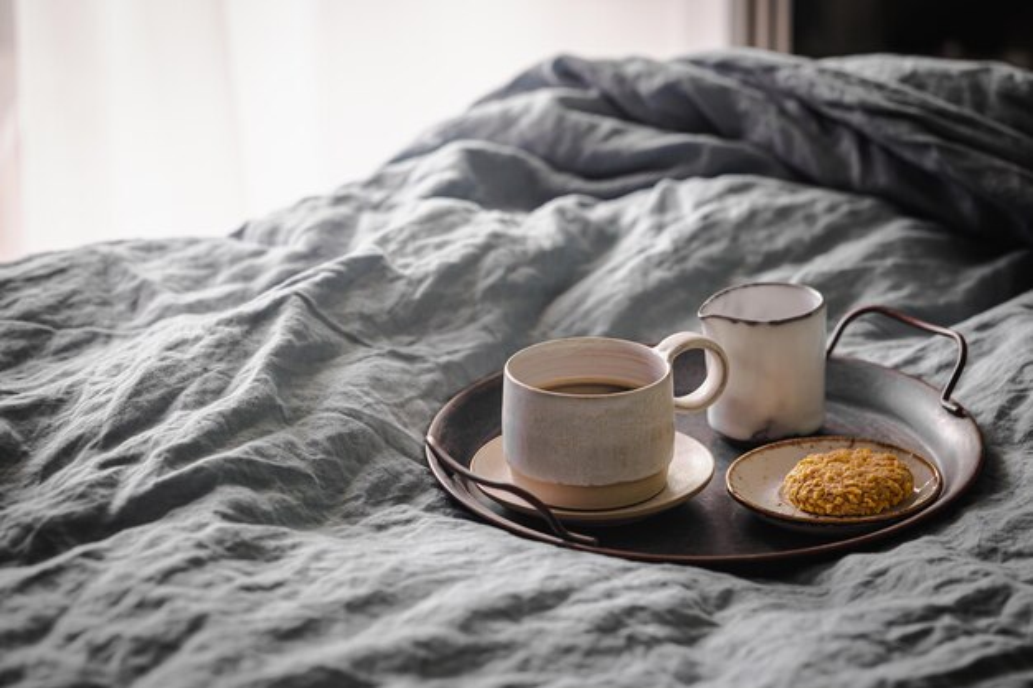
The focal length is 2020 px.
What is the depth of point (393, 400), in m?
1.270
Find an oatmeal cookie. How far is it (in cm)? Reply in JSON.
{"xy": [849, 482], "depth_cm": 113.7}
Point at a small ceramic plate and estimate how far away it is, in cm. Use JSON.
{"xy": [672, 495], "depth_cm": 115.2}
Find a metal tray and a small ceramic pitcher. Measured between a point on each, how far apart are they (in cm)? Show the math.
Metal tray: pixel (713, 508), depth ≈ 116.6 cm
Small ceramic pitcher: pixel (768, 360), depth ≈ 123.4 cm
Gap across the image ≈ 9.4 cm
Depth gap = 123.4 - 116.6 = 6.8 cm
Total distance = sqrt(gap across the image^2 + depth gap^2) = sqrt(9.4^2 + 6.8^2) = 11.6 cm
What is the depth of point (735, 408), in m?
1.252
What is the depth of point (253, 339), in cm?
128.5
